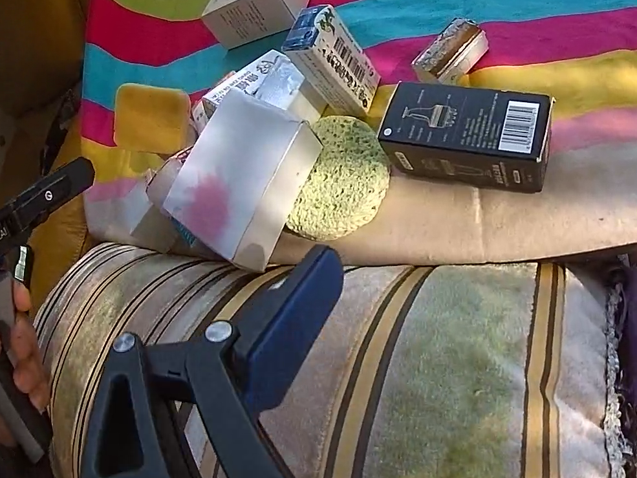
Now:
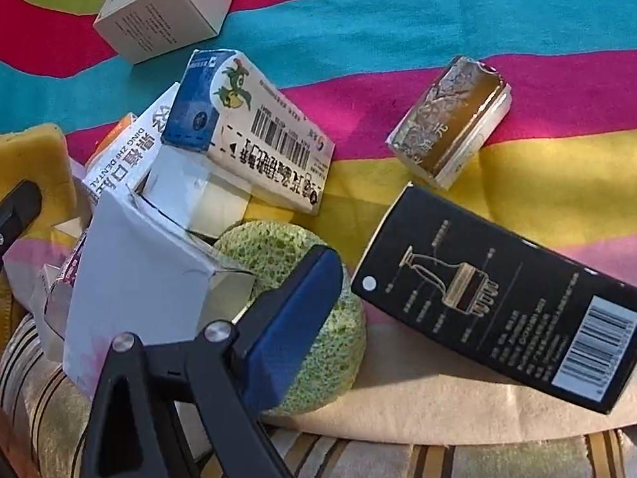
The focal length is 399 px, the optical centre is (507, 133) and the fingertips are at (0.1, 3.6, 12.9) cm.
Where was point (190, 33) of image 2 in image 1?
[278, 23]
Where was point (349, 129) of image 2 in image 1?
[390, 69]
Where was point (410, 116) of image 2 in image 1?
[426, 50]
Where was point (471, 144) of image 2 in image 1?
[461, 63]
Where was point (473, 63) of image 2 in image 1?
[463, 20]
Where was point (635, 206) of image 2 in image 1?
[569, 102]
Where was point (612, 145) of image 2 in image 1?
[555, 68]
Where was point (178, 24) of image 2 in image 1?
[271, 16]
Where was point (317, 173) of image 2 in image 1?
[368, 89]
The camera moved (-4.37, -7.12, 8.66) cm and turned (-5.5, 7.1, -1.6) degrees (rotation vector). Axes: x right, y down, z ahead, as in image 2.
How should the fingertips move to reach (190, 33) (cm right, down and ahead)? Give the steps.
In image 1: (278, 23)
Lens distortion: large, but it has little effect on this depth
Corrected for the turn = (278, 23) rotated by (5.5, -7.1, 1.6) degrees = (201, -39)
Parallax in y = -39 - 33 = -72 px
Pixels from centre = -39 - 133 = -172 px
Depth = (focal length * move down - pixels from centre * move ahead) / parallax = (399 * (-7.12) - (-172) * 8.66) / (-72) = (-2840.88 - (-1489.52)) / (-72) = -1351.36 / (-72) = 18.8 cm
Right of the camera ~ -20.2 cm
Down from the camera ~ -6.3 cm
Offset = (right, down, depth) - fingertips = (-20.2, -6.3, 18.8) - (0.1, 3.6, 12.9) = (-20.3, -9.9, 5.9) cm
Between the fingers? no
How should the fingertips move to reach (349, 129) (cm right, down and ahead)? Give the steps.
In image 1: (390, 69)
Lens distortion: small
Corrected for the turn = (390, 69) rotated by (5.5, -7.1, 1.6) degrees = (333, 21)
Parallax in y = 21 - 129 = -108 px
Pixels from centre = 21 - 133 = -112 px
Depth = (focal length * move down - pixels from centre * move ahead) / parallax = (399 * (-7.12) - (-112) * 8.66) / (-108) = (-2840.88 - (-969.92)) / (-108) = -1870.96 / (-108) = 17.3 cm
Right of the camera ~ -7.3 cm
Down from the camera ~ -0.2 cm
Offset = (right, down, depth) - fingertips = (-7.3, -0.2, 17.3) - (0.1, 3.6, 12.9) = (-7.4, -3.8, 4.4) cm
Between the fingers? no
